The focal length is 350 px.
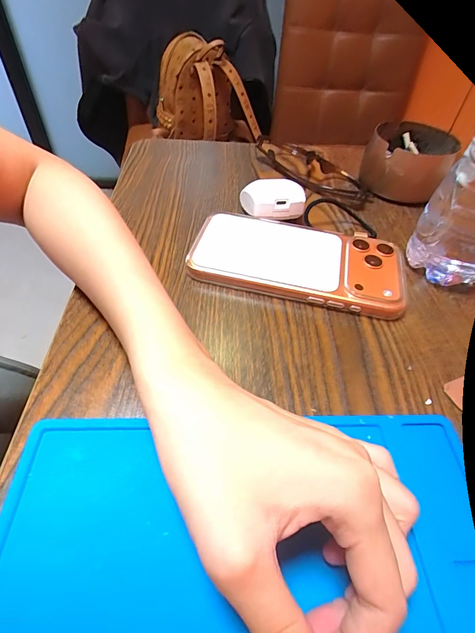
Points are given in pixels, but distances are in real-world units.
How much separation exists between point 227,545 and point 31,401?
14.5cm

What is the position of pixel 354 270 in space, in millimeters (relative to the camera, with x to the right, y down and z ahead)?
(89, -35, 268)

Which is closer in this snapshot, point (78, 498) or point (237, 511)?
point (237, 511)

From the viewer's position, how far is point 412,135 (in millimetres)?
382

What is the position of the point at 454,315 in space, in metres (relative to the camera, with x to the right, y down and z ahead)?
(0.160, -0.001, 0.259)

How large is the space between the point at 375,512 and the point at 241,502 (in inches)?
1.76

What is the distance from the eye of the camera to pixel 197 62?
0.89 meters

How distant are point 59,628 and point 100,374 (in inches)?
4.55

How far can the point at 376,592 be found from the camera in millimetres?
117

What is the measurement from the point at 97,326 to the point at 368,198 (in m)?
0.29

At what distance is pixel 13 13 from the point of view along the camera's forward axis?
4.139ft

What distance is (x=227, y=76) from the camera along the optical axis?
945 mm

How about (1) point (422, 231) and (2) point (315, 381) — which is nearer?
(2) point (315, 381)

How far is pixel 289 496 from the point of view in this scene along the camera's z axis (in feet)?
0.40

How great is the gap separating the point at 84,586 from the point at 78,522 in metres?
0.03

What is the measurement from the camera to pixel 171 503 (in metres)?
0.17

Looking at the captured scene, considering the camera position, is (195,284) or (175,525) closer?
(175,525)

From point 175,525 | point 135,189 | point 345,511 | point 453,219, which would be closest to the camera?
point 345,511

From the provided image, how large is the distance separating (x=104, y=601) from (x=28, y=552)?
0.131 feet

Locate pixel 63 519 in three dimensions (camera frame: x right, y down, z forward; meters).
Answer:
(-0.080, 0.093, 0.161)

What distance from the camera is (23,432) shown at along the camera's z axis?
18.6cm

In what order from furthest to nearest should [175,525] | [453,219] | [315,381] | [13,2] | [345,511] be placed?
1. [13,2]
2. [453,219]
3. [315,381]
4. [175,525]
5. [345,511]

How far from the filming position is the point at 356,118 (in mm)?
1174
